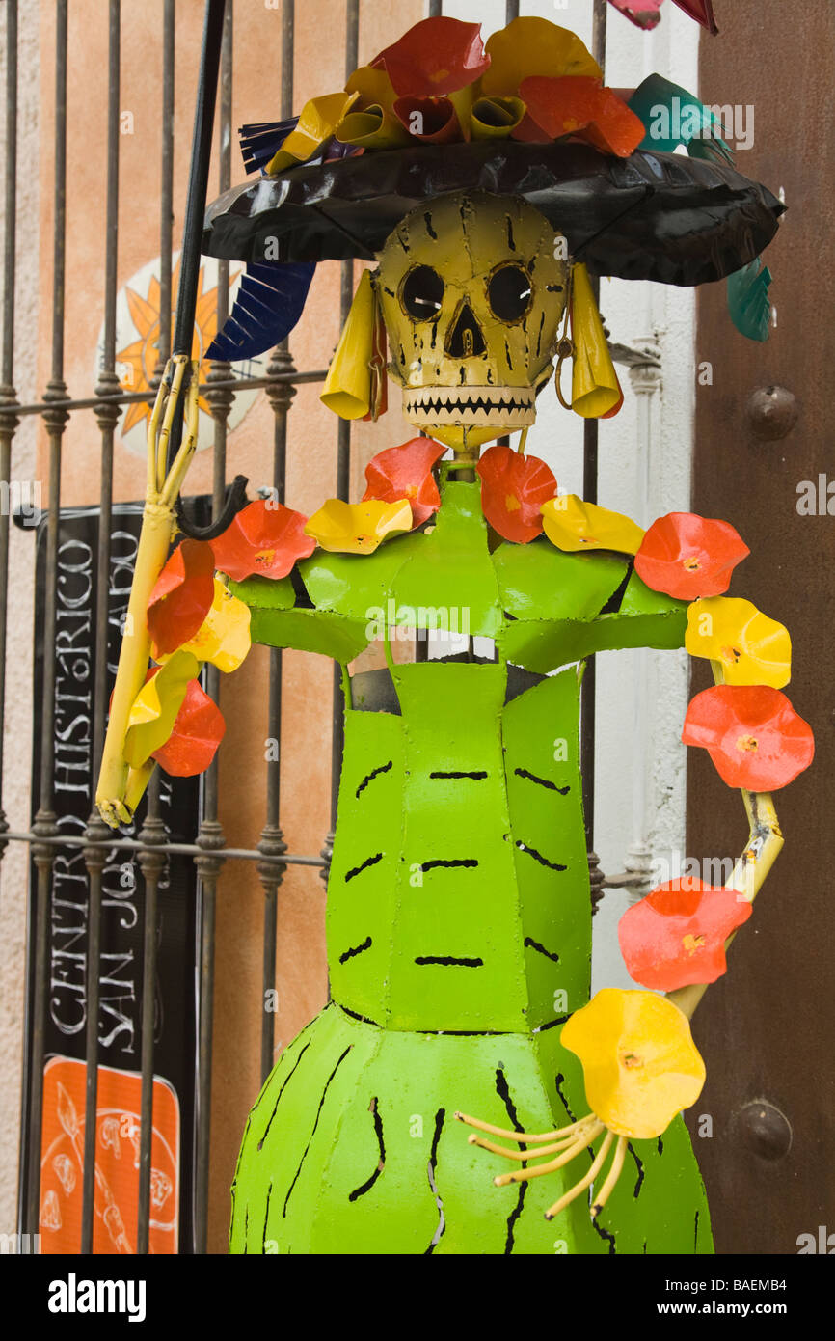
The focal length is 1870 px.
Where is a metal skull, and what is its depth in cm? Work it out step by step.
Location: (471, 313)
Edge pixels: (464, 444), (480, 192)
Apparent size = sqrt((480 - 464)**2 + (444 - 192)**2) = 253 px
Physical size ~ 24.3 cm
Distance from the camera = focal length * physical size / apparent size = 1870 * 24.3 / 253 = 179.6 cm
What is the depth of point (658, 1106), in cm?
156.0
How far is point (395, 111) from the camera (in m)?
1.721
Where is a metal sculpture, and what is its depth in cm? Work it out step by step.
Location: (474, 725)
Edge pixels: (466, 30), (484, 1250)
Apparent size = sqrt((484 - 466)**2 + (1250 - 30)**2) = 1220 px
Physical size ~ 115.1 cm
Distance from the camera = focal length * physical size / apparent size = 1870 * 115.1 / 1220 = 176.4 cm
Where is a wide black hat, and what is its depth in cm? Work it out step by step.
Location: (553, 177)
Edge pixels: (212, 205), (783, 209)
Apparent size = sqrt((783 - 212)**2 + (209 - 205)**2) = 571 px
Physical size ~ 56.0 cm
Distance from the camera = focal length * physical size / apparent size = 1870 * 56.0 / 571 = 183.4 cm
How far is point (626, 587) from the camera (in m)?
1.790
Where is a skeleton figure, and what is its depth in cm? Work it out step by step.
Location: (461, 821)
Edge pixels: (453, 1247), (470, 193)
Apparent size = sqrt((470 - 453)**2 + (1247 - 193)**2) = 1054 px
Physical size ~ 99.3 cm
Distance from the camera = focal length * physical size / apparent size = 1870 * 99.3 / 1054 = 176.2 cm
